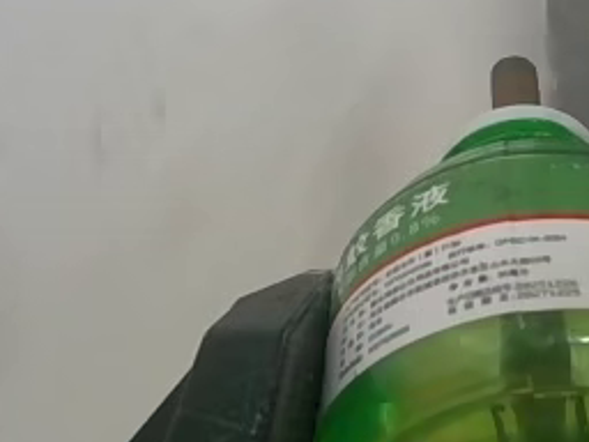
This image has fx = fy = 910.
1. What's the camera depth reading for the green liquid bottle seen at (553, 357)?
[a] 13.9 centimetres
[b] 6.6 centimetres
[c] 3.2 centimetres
b
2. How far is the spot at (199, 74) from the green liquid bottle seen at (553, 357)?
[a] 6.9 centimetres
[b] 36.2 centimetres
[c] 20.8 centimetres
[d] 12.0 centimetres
b
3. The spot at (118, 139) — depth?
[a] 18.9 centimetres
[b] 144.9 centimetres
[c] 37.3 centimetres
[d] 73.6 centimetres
c
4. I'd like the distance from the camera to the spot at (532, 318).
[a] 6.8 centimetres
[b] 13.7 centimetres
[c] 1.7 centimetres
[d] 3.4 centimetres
a
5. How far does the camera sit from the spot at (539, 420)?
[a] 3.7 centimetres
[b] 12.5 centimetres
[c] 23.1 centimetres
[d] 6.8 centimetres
d
